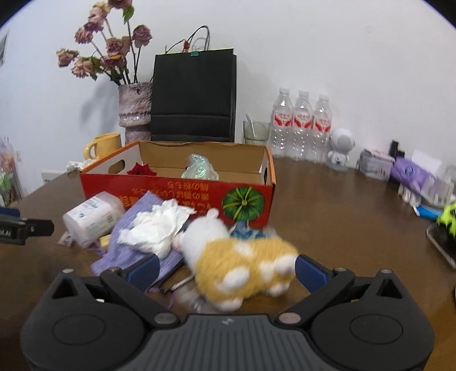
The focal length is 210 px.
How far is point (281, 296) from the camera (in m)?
0.21
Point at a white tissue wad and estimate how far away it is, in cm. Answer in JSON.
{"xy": [155, 228], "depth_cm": 22.5}
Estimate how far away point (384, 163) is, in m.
0.55
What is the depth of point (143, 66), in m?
0.62
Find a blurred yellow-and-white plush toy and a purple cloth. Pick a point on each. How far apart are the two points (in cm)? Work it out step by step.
Blurred yellow-and-white plush toy: pixel (242, 263), depth ≈ 17.4 cm
Purple cloth: pixel (128, 251), depth ≈ 21.6 cm
Gap in the image plane ≈ 12.5 cm
Depth gap = 21.6 - 17.4 = 4.2 cm
Total distance = √(gap in the image plane² + depth gap²) = √(12.5² + 4.2²) = 13.2 cm
